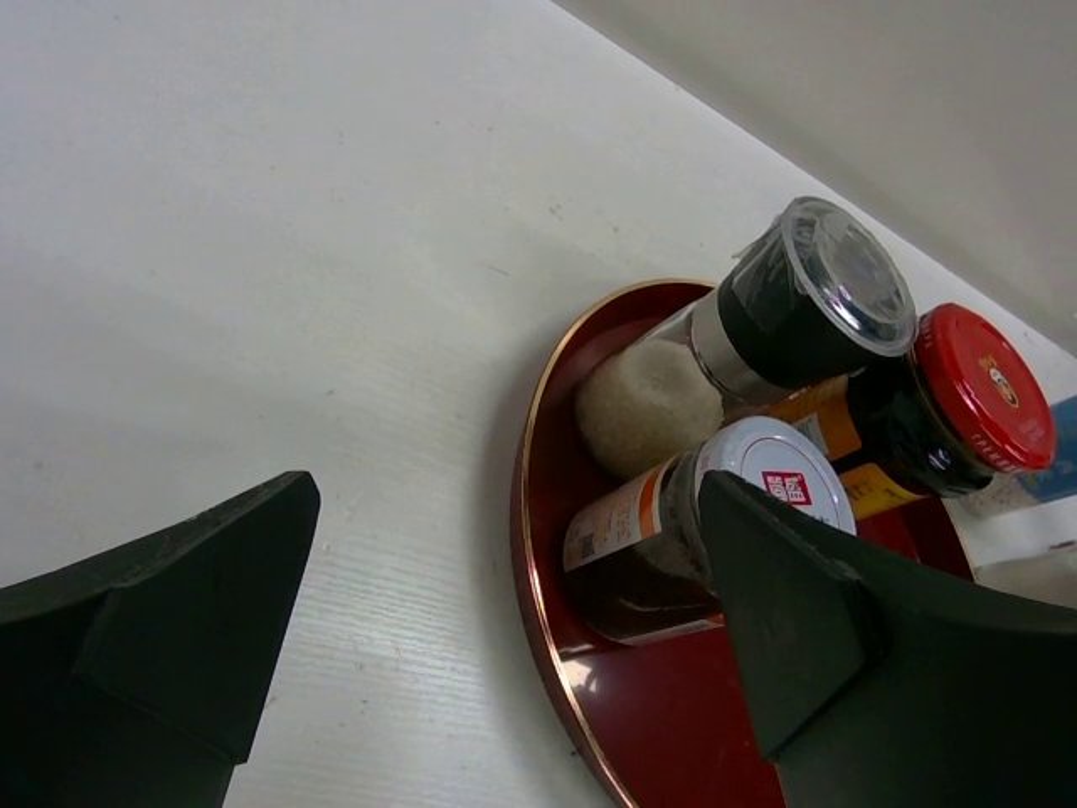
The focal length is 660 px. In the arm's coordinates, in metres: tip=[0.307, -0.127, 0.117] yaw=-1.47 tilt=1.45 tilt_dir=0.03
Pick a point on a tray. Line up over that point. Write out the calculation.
Tray: at (652, 714)
Going straight down, the gripper lands at: (357, 597)
Error right in the picture ≈ 0.123 m
Error up in the picture ≈ -0.030 m
Picture right, in the arm's axes = (cos(yaw), sin(yaw)) = (cos(-1.47), sin(-1.47)) = (0.101, -0.995)
Picture up, in the arm's axes = (-sin(yaw), cos(yaw)) = (0.995, 0.101)
Move = error right × picture right + error up × picture up = 0.123 × (0.101, -0.995) + (-0.030) × (0.995, 0.101) = (-0.017, -0.125) m
New position = tip + move = (0.307, -0.127) + (-0.017, -0.125) = (0.290, -0.252) m
Length of the move = √((-0.017)² + (-0.125)²) = 0.126 m
Lined up already (within 0.02 m)? 0.126 ≥ 0.02, so no
